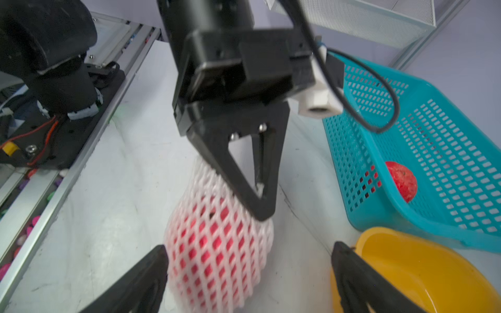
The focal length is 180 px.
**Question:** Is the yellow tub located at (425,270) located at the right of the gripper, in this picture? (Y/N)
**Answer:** Y

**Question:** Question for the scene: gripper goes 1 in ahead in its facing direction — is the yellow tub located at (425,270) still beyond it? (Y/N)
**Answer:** Y

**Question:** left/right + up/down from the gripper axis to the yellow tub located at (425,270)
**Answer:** right: 8.7 in, then down: 5.2 in

